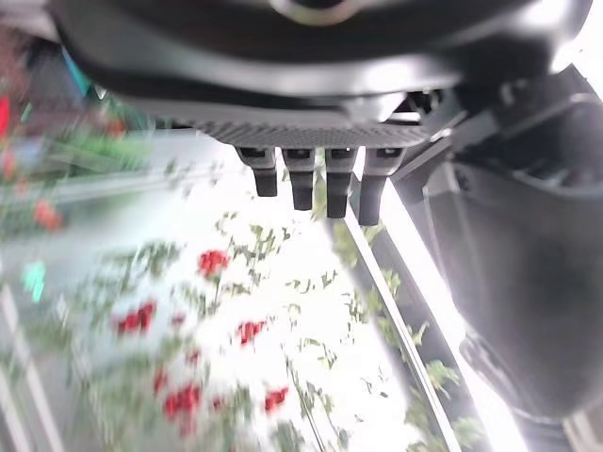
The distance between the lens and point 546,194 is 8.8 cm.
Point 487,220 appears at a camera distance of 10.6 cm.
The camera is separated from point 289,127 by 7.0 cm.
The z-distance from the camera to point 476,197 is 10.3 cm.
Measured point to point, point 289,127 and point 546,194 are 8.0 cm apart.
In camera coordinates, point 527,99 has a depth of 7.6 cm.
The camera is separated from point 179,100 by 5.5 cm.
